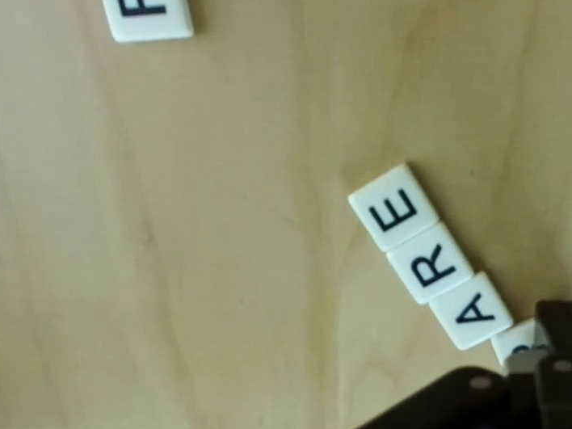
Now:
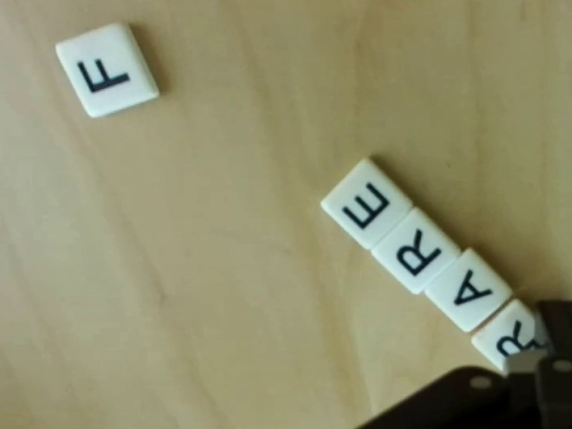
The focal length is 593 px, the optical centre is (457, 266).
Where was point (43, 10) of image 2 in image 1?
out of view
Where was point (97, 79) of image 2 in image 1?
[131, 4]
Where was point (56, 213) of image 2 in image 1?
[55, 130]
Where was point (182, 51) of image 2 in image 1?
out of view
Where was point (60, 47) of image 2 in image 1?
out of view
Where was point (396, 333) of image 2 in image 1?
[380, 324]
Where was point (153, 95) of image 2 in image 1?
[187, 34]
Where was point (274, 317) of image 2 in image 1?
[261, 282]
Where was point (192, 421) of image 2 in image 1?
[153, 367]
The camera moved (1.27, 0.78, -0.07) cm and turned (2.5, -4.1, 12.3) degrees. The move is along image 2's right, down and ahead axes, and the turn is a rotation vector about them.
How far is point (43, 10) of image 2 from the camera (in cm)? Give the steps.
Same point in image 1: out of view, so can't triangulate
Estimated depth ~ 14.8 cm
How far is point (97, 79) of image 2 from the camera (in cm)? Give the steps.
Same point in image 1: (131, 4)
Lens distortion: small
Corrected for the turn = (131, 4) rotated by (-2.5, 4.1, -12.3) degrees = (146, 110)
Parallax in x = 146 - 97 = 49 px
Pixels from centre = 146 - 457 = -311 px
Depth = (focal length * move right - pixels from centre * move ahead) / parallax = (593 * 1.27 - (-311) * (-0.07)) / 49 = (753.11 - 21.77) / 49 = 731.34 / 49 = 14.9 cm
